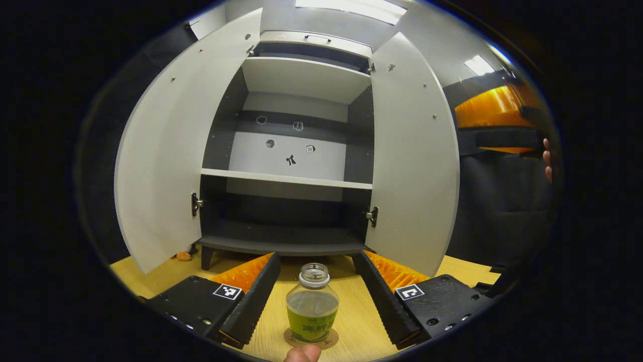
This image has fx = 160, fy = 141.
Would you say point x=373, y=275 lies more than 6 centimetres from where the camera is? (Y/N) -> Y
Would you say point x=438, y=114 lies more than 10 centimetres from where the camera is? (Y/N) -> Y
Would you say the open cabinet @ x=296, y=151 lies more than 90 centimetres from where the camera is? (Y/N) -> N
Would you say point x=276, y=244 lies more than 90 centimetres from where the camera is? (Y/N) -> N
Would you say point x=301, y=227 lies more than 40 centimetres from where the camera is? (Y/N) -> Y
